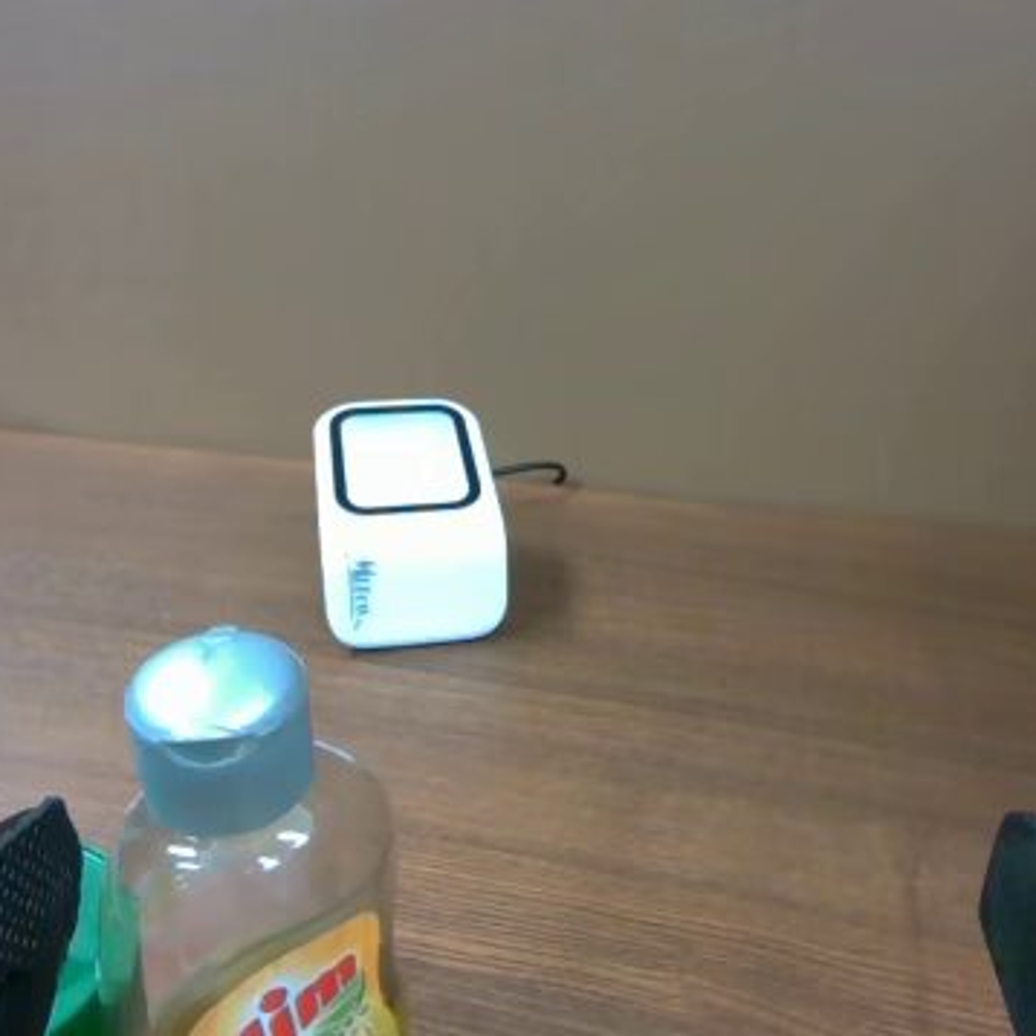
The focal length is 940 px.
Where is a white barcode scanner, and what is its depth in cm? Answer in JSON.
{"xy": [409, 513], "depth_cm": 46.4}
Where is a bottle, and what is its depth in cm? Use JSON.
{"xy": [256, 846], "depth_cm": 16.8}
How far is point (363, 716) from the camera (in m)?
0.422
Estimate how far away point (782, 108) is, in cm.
53.3
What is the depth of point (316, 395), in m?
0.671
